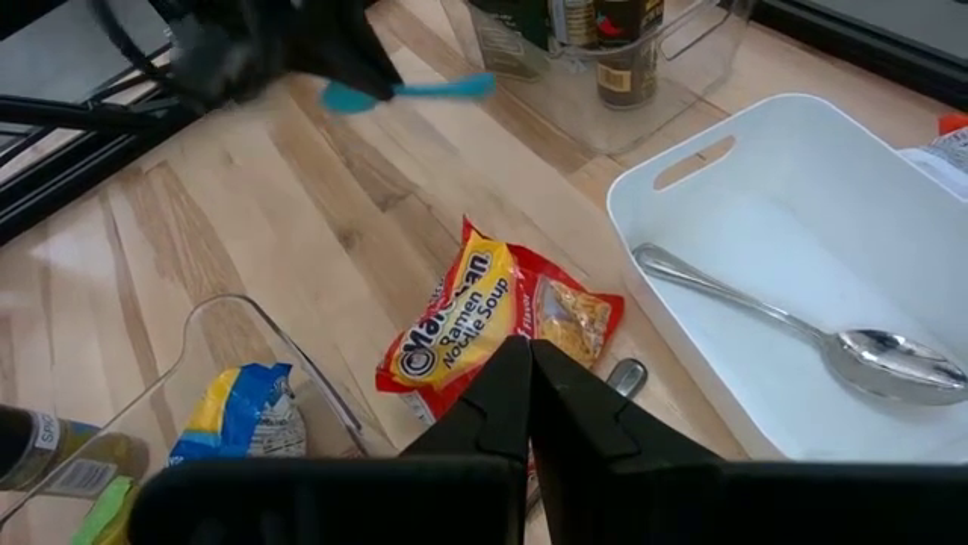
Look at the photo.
### Tell me which is farther from the gripper's fingertips, the spoon located at 874,358 or the ramen packet located at 505,294. Answer in JSON.
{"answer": "spoon"}

### For the ramen packet located at 505,294 to reach the location of the white tray located at 808,218, what distances along the camera's left/right, up/down and forward/back are needed? [millimeters] Use signs: + is right and up and forward. Answer in JSON.
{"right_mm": 199, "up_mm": 48, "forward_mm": 31}

